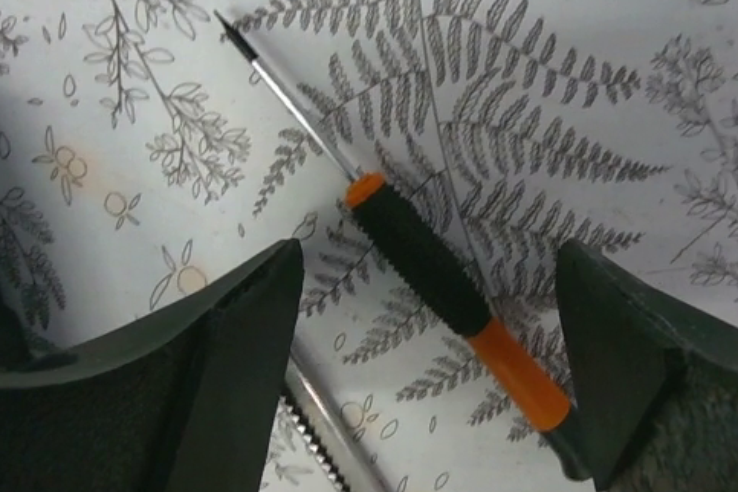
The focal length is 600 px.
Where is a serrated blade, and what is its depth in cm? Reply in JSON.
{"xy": [344, 463], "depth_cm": 16.5}
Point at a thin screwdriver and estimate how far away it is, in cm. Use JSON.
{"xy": [388, 219], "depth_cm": 13.9}
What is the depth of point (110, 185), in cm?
14.9
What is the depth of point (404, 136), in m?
0.146
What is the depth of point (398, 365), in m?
0.159
